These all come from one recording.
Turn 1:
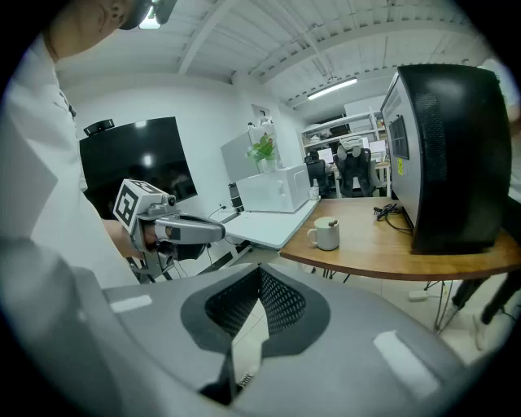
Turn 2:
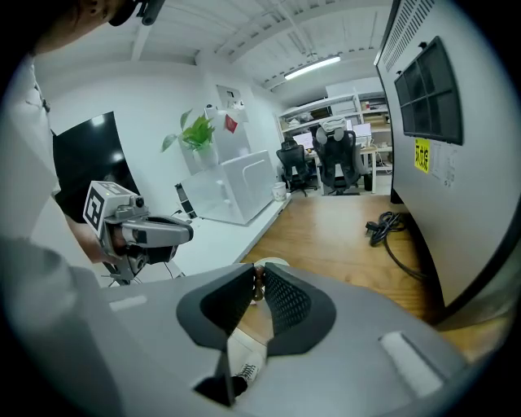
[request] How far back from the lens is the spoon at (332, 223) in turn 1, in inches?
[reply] About 13.5 inches
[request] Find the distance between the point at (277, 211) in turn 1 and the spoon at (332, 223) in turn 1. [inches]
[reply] About 17.4 inches
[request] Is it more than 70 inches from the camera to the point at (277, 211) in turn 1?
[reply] Nope
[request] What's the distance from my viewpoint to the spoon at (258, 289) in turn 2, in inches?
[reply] About 3.8 inches
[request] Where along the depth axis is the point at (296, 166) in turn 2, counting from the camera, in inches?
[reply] About 87.8 inches
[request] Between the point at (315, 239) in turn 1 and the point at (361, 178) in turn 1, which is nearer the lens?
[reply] The point at (315, 239) in turn 1
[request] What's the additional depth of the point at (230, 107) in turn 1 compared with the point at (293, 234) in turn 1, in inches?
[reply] About 41.4 inches
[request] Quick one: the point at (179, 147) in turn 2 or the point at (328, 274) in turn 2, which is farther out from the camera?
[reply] The point at (179, 147) in turn 2
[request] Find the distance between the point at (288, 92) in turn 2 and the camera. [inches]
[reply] About 112.0 inches
